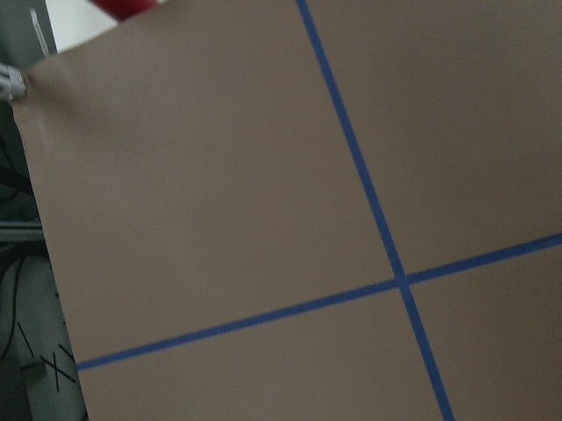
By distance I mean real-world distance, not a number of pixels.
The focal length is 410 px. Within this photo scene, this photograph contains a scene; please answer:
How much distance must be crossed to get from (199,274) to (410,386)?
24.5 centimetres

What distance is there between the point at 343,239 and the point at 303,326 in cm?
10.0

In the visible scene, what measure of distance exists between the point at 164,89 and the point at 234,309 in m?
0.266

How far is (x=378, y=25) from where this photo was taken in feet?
1.368

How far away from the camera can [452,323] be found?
38.7 cm

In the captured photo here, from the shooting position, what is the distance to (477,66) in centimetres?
39.1

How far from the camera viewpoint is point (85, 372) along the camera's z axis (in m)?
0.489

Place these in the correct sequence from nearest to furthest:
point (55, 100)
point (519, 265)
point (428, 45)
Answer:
point (519, 265) → point (428, 45) → point (55, 100)

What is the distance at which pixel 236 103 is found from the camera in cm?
45.4

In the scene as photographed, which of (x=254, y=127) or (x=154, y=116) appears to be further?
(x=154, y=116)

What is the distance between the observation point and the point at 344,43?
0.425 m

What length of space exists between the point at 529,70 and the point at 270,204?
0.280m

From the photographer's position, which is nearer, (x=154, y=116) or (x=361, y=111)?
(x=361, y=111)

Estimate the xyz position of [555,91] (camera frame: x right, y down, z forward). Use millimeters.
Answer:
(251, -111, 372)

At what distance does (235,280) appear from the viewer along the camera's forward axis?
44.6 centimetres

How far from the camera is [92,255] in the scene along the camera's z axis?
49.4cm

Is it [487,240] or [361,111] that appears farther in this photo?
[361,111]

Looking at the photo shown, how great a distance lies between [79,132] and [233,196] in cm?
22.2

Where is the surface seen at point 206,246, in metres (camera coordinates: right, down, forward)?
(-0.083, 0.037, 0.456)

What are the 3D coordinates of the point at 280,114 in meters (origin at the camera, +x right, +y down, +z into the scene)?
(-0.001, -0.106, 0.440)

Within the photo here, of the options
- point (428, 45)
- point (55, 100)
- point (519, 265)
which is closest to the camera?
point (519, 265)

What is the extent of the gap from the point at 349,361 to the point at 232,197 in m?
0.211

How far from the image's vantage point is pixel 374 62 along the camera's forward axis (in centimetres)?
41.6
